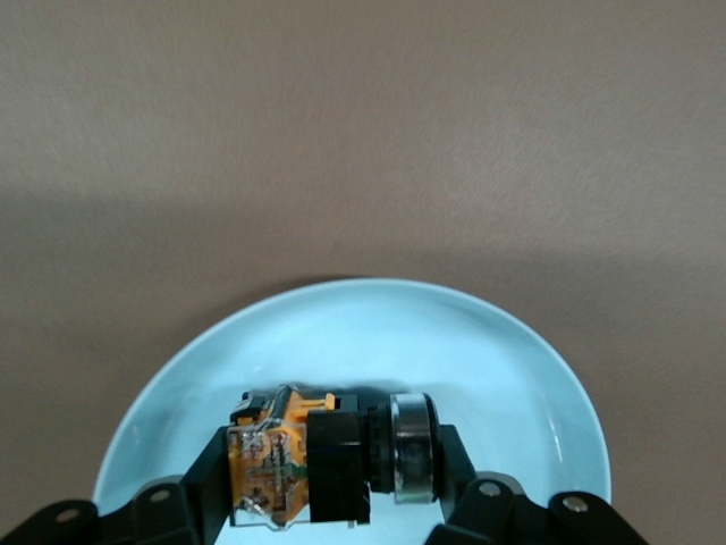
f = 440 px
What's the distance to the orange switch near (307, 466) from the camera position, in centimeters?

Somewhere near 12.9 centimeters.

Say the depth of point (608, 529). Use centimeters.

It's 9.4 centimeters away.

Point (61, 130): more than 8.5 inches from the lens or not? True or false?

False.

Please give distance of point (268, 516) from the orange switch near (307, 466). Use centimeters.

Looks like 1.9 centimeters.

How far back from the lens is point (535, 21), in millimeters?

Roughly 152 millimeters.

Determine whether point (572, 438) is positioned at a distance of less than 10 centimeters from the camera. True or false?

False.

